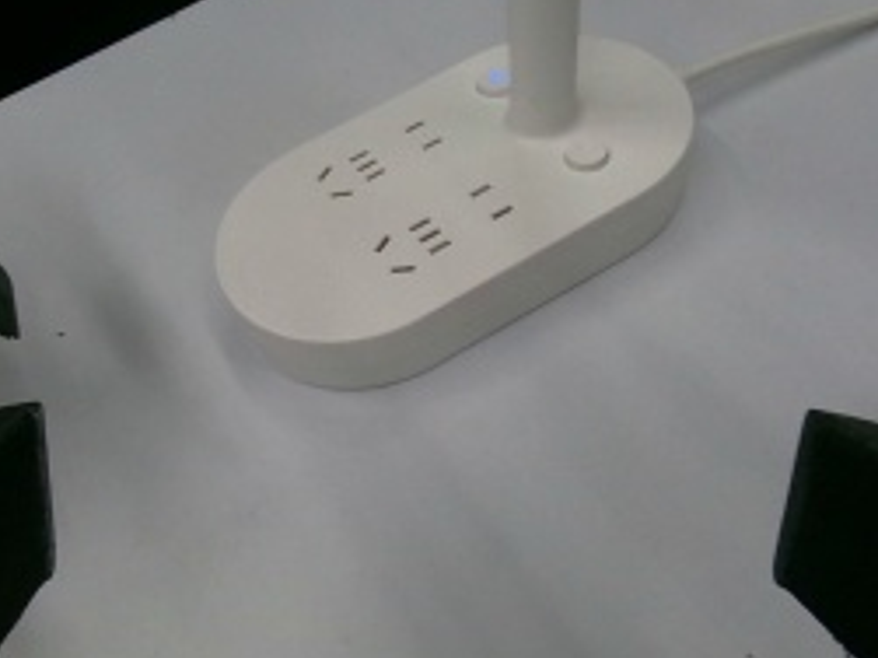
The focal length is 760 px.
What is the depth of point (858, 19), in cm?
29.6
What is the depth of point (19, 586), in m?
0.086
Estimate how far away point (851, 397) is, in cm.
22.1
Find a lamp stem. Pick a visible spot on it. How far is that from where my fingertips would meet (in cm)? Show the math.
Where the fingertips would meet: pixel (394, 429), depth ≈ 11.2 cm
Lamp stem: pixel (540, 40), depth ≈ 23.6 cm
Ahead = object depth - fingertip depth = 23.6 - 11.2 = 12.4 cm
Right of the fingertips ≈ 5.6 cm
Down from the fingertips ≈ -11.2 cm
Distance = sqrt(ahead^2 + right^2 + down^2) = sqrt(12.4^2 + 5.6^2 + (-11.2)^2) = 17.6 cm
